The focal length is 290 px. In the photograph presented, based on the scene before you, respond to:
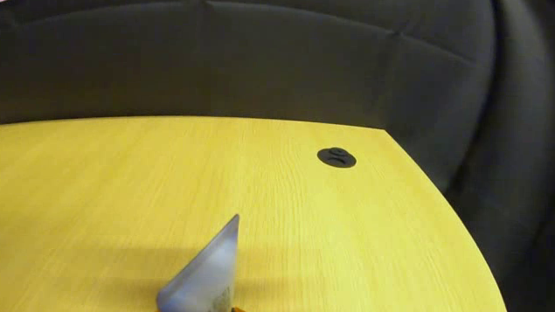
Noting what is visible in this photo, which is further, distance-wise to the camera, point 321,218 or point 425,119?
point 425,119

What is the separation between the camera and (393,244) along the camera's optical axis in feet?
0.861

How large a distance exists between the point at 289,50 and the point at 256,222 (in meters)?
0.319

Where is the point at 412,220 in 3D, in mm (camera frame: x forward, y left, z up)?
(302, -168, -78)

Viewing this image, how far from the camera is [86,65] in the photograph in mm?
390

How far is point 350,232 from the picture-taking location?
26.8 centimetres

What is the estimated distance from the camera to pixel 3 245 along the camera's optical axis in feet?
0.533

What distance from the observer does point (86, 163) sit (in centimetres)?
31.1

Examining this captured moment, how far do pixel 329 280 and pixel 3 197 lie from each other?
0.390 m

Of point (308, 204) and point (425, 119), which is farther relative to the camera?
point (425, 119)

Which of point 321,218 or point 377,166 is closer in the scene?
point 321,218

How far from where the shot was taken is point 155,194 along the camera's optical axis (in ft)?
0.900

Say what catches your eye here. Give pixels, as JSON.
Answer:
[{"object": "pale tube", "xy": [205, 291]}]

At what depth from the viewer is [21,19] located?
0.283 m

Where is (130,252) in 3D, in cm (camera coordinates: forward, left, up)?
(19.9, 12.2, -9.2)

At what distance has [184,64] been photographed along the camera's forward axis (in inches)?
16.78

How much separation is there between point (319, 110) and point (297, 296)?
0.393 meters

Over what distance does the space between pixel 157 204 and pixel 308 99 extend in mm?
341
